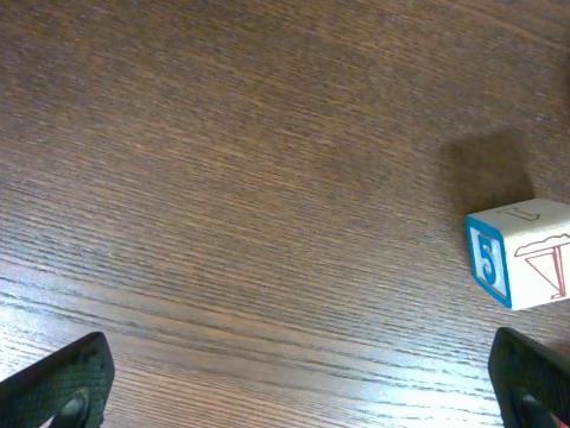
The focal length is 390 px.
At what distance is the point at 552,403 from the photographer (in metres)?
0.069

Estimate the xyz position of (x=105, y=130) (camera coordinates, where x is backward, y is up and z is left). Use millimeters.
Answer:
(-152, 32, 69)

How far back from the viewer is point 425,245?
15.7cm

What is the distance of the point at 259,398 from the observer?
17.3 cm

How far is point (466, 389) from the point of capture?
170 mm

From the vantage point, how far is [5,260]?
16.3cm

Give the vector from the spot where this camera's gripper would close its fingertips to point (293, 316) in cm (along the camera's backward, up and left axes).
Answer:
(-7.0, -1.0, 0.0)

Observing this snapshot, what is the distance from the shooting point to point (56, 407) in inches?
3.01

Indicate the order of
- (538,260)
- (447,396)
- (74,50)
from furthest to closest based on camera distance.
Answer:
1. (447,396)
2. (74,50)
3. (538,260)

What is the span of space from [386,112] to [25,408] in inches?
5.38

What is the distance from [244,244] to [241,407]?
76 mm

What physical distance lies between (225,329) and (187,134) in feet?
0.272

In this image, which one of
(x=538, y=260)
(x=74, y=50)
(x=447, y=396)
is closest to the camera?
(x=538, y=260)

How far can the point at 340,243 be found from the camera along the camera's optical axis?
0.519 feet

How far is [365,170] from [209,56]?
7.3 centimetres

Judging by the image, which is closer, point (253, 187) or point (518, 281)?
point (518, 281)

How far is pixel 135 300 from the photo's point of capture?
0.165 metres

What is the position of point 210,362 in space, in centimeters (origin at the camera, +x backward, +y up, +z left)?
(-17.0, -6.5, 3.2)

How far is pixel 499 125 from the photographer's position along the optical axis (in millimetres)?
147

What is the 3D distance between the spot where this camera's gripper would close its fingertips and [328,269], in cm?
6.8

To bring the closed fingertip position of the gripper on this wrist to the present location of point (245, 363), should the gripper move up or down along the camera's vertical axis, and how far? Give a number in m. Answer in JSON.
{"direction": "down", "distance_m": 0.032}

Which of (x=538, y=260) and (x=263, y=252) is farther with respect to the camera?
(x=263, y=252)

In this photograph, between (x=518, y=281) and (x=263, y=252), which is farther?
(x=263, y=252)

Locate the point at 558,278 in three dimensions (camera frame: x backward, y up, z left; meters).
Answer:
(-0.127, -0.022, -0.094)

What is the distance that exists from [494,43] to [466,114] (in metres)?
0.028

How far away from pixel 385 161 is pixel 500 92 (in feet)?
0.169

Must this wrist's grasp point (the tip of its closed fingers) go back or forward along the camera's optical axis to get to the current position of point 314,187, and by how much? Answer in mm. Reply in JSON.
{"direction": "forward", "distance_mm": 59}
